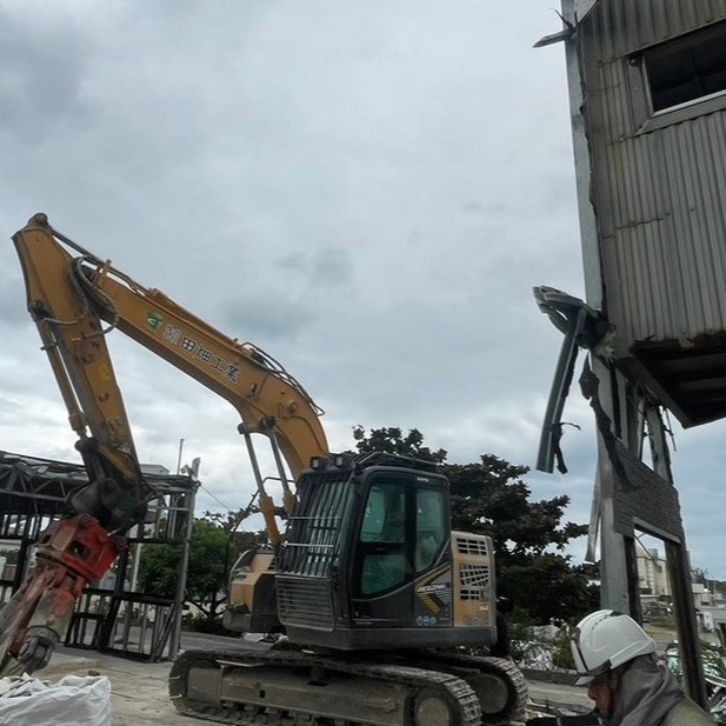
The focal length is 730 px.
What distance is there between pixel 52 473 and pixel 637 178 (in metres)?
11.5

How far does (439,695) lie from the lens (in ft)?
23.5

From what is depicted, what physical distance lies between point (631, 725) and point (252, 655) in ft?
22.7

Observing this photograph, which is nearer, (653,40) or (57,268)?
(653,40)

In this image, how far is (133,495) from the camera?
8186mm

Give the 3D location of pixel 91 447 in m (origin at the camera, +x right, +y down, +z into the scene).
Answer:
(-3.04, 0.93, 8.05)

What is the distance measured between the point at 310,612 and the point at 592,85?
18.2 ft

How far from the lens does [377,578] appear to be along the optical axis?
763 centimetres

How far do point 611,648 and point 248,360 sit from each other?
23.7 feet

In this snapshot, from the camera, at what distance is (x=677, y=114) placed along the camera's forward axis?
190 inches

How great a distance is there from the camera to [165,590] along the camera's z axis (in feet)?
70.7

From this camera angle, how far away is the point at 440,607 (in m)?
7.96

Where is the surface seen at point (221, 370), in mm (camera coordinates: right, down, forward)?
(-1801, 73, 9170)

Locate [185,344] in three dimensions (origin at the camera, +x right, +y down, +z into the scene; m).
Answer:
(-2.24, -0.25, 9.04)

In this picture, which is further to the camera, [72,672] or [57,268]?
[72,672]

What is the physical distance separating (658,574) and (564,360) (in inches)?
1970

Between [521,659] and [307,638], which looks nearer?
[307,638]

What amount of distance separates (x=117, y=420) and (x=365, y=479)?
3.00m

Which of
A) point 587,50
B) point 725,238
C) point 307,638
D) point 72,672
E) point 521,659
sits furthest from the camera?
point 521,659

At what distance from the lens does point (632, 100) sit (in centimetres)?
506

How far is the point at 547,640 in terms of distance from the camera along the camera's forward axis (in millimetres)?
16601

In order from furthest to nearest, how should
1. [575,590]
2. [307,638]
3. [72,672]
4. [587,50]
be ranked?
[575,590] → [72,672] → [307,638] → [587,50]

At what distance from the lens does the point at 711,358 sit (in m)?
5.04
